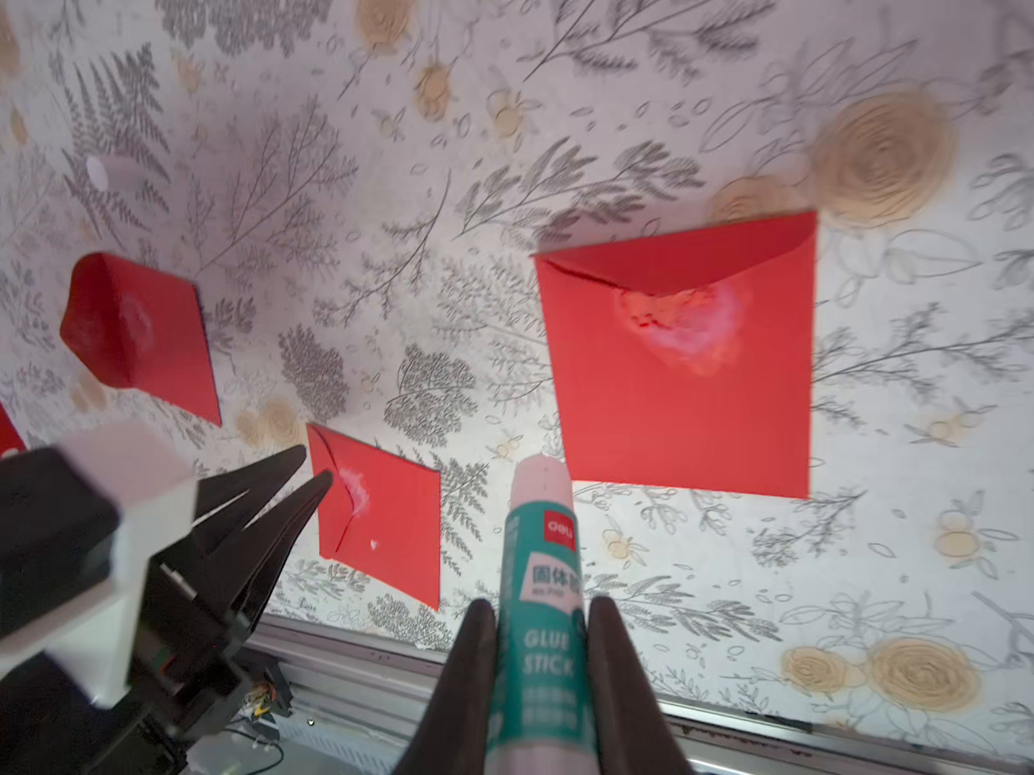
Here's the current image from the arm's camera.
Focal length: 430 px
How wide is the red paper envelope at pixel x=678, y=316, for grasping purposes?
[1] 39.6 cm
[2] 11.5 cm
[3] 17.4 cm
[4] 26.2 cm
[2]
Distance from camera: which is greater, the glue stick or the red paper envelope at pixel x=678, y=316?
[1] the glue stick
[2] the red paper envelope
[2]
